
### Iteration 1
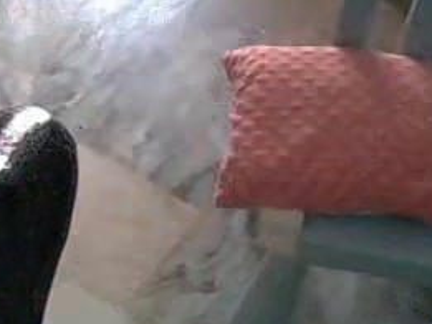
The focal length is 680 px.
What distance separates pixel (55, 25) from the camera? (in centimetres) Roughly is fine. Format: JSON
{"answer_cm": 134}
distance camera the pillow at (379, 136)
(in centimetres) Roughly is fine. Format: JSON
{"answer_cm": 74}
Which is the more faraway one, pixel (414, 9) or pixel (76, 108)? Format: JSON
{"answer": "pixel (76, 108)"}
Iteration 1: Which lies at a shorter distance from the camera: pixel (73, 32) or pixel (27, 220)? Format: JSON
{"answer": "pixel (27, 220)"}

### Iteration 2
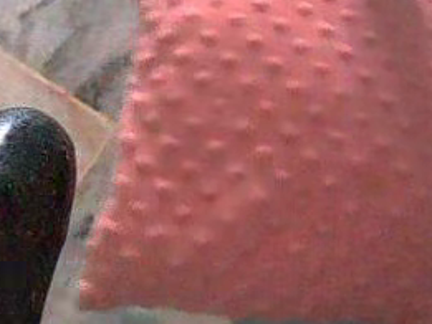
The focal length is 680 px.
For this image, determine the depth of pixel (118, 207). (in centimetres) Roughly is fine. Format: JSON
{"answer_cm": 39}
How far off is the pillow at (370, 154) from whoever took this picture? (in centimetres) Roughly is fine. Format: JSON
{"answer_cm": 38}
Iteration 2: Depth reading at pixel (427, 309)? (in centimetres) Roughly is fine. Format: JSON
{"answer_cm": 39}
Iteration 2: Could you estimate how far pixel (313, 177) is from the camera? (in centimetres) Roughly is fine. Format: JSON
{"answer_cm": 38}
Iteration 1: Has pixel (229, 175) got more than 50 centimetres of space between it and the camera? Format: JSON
{"answer": true}
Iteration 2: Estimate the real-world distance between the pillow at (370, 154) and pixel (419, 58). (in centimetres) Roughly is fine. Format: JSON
{"answer_cm": 7}
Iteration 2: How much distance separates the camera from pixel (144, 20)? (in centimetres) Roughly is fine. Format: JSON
{"answer_cm": 42}
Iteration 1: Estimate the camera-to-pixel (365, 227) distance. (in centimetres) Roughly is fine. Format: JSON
{"answer_cm": 75}
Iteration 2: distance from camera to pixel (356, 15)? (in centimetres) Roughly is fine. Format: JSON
{"answer_cm": 41}
